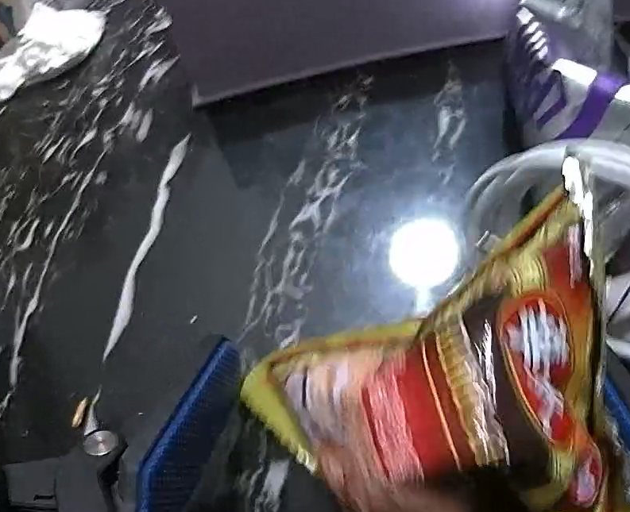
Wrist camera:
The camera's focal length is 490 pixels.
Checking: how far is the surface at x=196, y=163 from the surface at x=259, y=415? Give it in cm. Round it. That's roughly 10cm.
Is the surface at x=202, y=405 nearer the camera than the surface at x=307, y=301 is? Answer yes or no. Yes.
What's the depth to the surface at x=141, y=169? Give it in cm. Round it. That's 18cm.
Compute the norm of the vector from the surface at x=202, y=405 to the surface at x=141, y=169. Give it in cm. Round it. I'd say 11cm.
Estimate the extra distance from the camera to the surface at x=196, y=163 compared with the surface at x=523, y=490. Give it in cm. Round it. 11cm more distance.
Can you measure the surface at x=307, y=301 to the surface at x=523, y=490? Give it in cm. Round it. approx 9cm
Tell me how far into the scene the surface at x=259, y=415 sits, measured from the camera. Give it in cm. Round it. 12cm from the camera.
